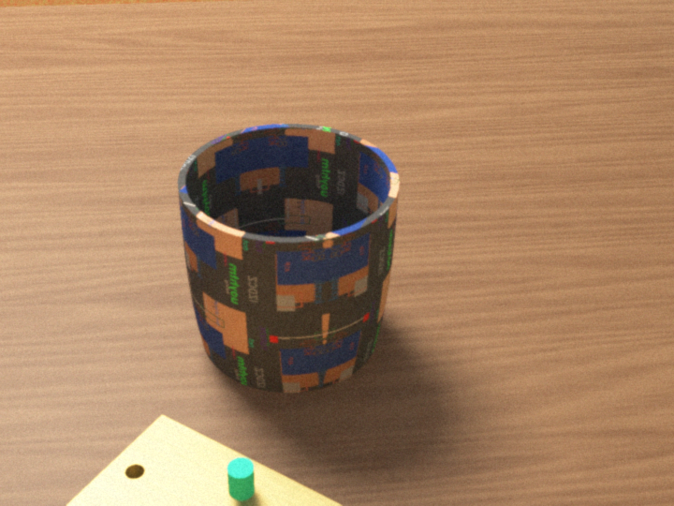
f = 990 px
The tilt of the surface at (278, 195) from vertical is 2 degrees.
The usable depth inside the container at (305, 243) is 8 centimeters.
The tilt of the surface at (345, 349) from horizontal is 84 degrees.
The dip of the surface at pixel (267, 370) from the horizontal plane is 83 degrees.
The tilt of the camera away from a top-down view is 54 degrees.
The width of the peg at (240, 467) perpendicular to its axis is 1 centimeter.
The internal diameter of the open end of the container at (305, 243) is 9 centimeters.
